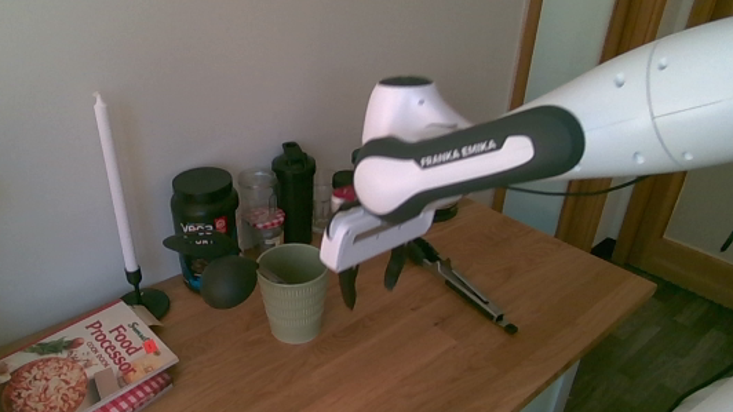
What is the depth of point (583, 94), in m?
0.452
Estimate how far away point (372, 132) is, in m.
0.697
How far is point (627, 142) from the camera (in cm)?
43.8
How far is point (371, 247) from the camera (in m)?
0.779
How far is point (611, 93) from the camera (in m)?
0.439
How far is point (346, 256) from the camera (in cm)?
75.5
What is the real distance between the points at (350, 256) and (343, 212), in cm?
6.9
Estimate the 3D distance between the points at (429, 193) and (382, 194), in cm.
5.4
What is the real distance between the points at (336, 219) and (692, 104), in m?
0.414
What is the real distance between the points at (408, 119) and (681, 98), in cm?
30.5
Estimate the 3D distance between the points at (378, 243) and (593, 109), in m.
0.382
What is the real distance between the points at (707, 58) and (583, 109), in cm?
8.6
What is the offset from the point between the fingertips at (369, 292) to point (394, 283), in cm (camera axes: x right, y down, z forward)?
4.1, -1.4, 0.9
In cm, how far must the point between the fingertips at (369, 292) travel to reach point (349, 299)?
5.0
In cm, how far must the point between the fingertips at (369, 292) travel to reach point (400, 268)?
6.2
